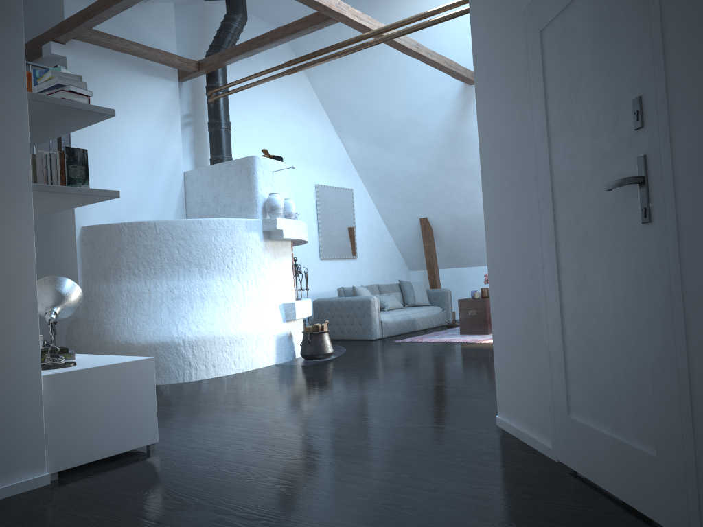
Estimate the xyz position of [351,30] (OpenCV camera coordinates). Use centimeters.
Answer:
(0, -337, 880)

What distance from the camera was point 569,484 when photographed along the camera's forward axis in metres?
2.42

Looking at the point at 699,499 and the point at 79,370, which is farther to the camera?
the point at 79,370

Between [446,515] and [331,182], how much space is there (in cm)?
817

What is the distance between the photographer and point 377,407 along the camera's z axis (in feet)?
13.3

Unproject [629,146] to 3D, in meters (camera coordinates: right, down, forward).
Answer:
(0.92, -0.39, 2.01)

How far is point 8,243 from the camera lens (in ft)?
9.14

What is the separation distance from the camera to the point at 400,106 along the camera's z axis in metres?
9.32

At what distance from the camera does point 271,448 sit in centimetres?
323

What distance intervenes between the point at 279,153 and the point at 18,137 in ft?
20.7

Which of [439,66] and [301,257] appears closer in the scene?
[439,66]

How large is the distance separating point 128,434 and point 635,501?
2.44 metres

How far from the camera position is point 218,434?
3619mm

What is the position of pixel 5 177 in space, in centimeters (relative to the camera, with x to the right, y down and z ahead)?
(-159, -40, 280)

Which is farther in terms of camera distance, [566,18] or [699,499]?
[566,18]

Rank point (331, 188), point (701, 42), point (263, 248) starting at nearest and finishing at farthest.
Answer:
point (701, 42)
point (263, 248)
point (331, 188)

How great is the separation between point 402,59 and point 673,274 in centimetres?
756

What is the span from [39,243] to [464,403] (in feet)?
16.8

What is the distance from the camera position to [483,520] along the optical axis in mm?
2117

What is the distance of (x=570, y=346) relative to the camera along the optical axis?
2.52 metres

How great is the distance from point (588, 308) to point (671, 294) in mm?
520

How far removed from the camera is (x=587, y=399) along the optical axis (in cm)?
240

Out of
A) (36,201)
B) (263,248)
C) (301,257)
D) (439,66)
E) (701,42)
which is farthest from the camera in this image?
(301,257)
